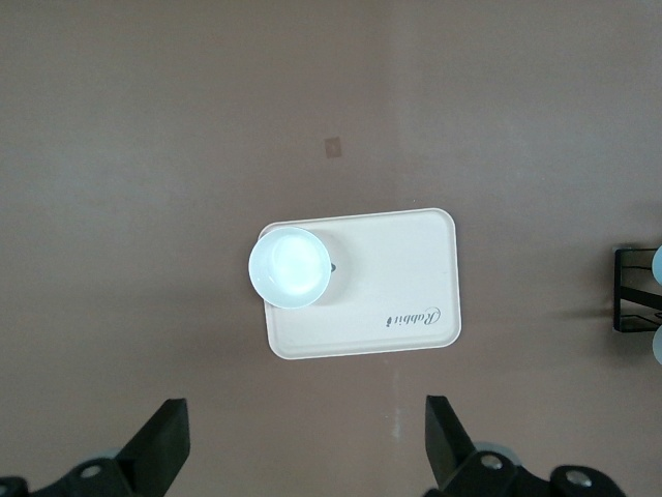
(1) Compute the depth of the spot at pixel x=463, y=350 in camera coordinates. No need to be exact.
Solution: Roughly 64 cm.
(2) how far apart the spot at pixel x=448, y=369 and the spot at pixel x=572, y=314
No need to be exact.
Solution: Roughly 21 cm.
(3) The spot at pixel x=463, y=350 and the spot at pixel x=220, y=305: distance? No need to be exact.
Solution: Roughly 40 cm.
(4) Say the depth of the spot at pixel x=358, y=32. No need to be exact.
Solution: Roughly 60 cm.
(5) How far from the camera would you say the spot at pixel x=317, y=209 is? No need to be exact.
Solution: Roughly 62 cm.
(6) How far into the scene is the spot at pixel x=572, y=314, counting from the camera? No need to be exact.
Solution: Roughly 63 cm.
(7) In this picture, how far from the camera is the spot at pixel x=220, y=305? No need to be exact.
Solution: Roughly 64 cm.
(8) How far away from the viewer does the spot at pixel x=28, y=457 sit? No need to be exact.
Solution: Roughly 67 cm.
